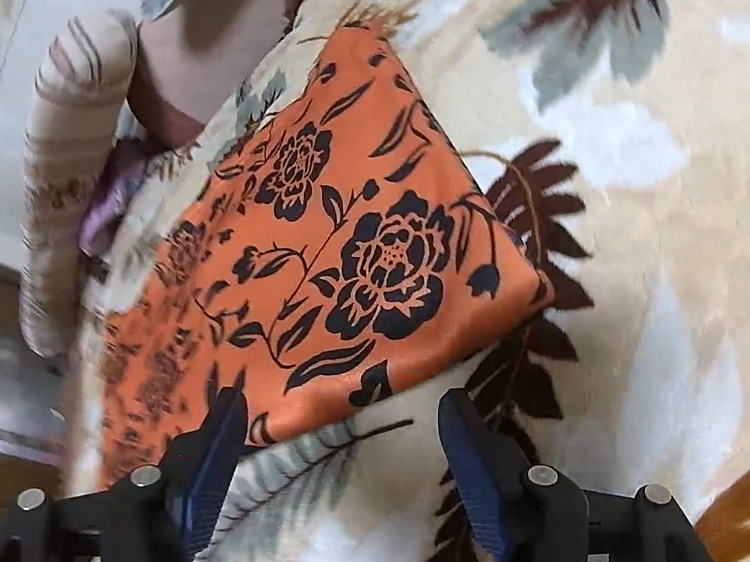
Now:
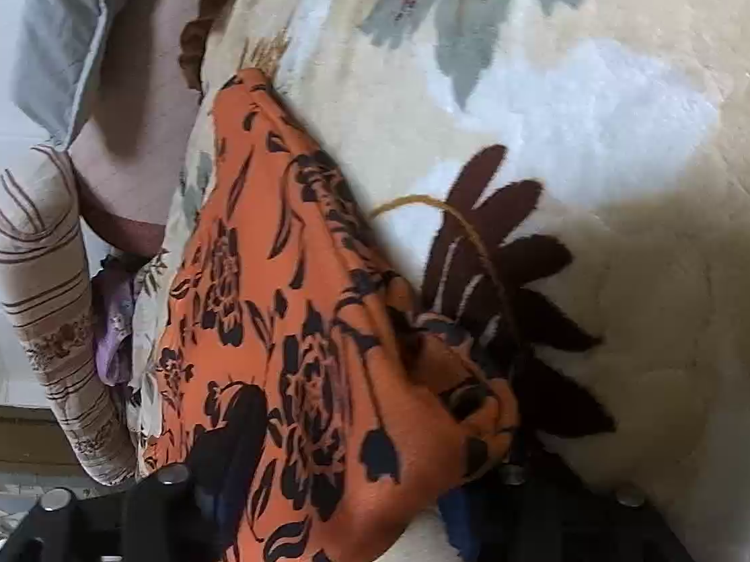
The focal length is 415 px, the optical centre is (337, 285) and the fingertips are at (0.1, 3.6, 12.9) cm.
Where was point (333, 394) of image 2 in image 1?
[425, 252]
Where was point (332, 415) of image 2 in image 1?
[419, 266]
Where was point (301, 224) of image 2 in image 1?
[424, 141]
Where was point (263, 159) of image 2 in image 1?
[383, 90]
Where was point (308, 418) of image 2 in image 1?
[382, 270]
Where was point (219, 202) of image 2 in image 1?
[313, 109]
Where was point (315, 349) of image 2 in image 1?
[404, 223]
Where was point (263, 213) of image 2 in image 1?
[371, 126]
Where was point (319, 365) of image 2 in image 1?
[406, 234]
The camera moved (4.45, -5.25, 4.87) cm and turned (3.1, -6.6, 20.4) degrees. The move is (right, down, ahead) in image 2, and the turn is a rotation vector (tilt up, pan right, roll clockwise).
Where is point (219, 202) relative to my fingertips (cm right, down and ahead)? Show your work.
In image 1: (313, 109)
Lens distortion: small
With the camera's turn undone = (313, 109) rotated by (-3.1, 6.6, -20.4) degrees = (306, 146)
Disparity in x = 306 − 219 = 87 px
Pixels from centre = 306 − 337 = -31 px
Depth = (focal length × move right − pixels from centre × move ahead) ÷ disparity = (415 × 4.45 − (-31) × 4.87) ÷ 87 = (1846.75 − (-150.97)) ÷ 87 = 1997.72 ÷ 87 = 23.0 cm
Right of the camera ≈ -6.8 cm
Down from the camera ≈ -4.8 cm
Offset = (right, down, depth) − fingertips = (-6.8, -4.8, 23.0) − (0.1, 3.6, 12.9) = (-6.9, -8.4, 10.1) cm
Between the fingers? no
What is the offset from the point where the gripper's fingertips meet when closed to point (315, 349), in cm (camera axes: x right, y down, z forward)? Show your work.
In image 1: (404, 223)
Lens distortion: small
With the camera's turn undone = (404, 223) rotated by (-3.1, 6.6, -20.4) degrees = (430, 216)
Disparity in y = 216 − 349 = -133 px
Pixels from centre = 216 − 285 = -69 px
Depth = (focal length × move down − pixels from centre × move ahead) ÷ disparity = (415 × (-5.25) − (-69) × 4.87) ÷ (-133) = (-2178.75 − (-336.03)) ÷ (-133) = -1842.72 ÷ (-133) = 13.9 cm
Right of the camera = (x − centre x) × depth ÷ focal length = (315 − 337) × 13.9 ÷ 415 = -0.7 cm
Down from the camera = (y − centre y) × depth ÷ focal length = (349 − 285) × 13.9 ÷ 415 = 2.1 cm
Offset = (right, down, depth) − fingertips = (-0.7, 2.1, 13.9) − (0.1, 3.6, 12.9) = (-0.8, -1.5, 1.0) cm
Between the fingers? maybe
